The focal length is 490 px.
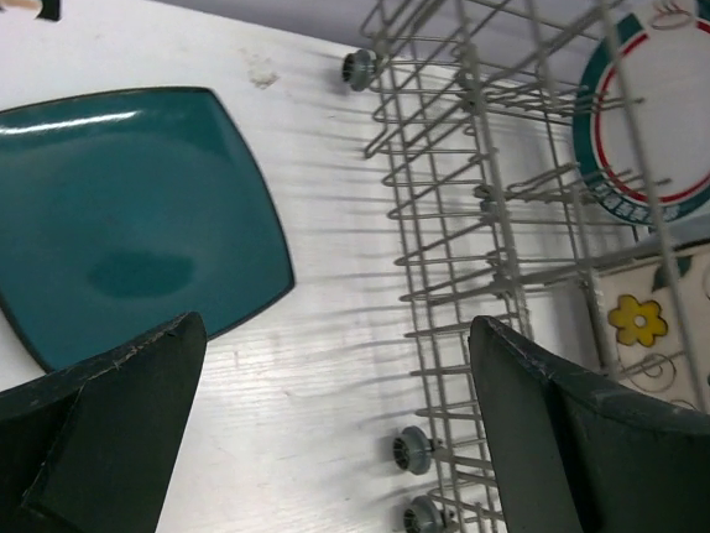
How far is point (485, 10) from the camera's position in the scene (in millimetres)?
442

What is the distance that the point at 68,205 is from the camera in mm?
310

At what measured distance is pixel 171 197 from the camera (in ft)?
1.125

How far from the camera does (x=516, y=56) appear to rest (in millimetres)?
519

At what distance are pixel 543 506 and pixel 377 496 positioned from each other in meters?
0.310

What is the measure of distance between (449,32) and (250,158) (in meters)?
0.237

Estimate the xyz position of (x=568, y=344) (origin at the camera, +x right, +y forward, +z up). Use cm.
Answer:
(21.7, 49.3, -7.9)

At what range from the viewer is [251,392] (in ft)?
1.147

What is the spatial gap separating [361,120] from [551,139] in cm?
21.5

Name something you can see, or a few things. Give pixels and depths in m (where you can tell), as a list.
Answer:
- rack (485, 192)
- teal plate (115, 215): 0.323 m

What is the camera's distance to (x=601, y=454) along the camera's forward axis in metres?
0.070

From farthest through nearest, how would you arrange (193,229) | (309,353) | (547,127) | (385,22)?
(547,127), (385,22), (309,353), (193,229)

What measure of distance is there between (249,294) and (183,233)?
63mm

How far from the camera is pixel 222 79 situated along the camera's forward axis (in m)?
0.401

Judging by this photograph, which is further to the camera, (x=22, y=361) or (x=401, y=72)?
(x=401, y=72)

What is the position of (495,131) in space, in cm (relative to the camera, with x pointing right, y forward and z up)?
(14.7, 50.8, 14.1)

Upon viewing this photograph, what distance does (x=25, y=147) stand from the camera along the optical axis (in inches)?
11.95

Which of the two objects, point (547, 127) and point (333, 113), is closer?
point (333, 113)
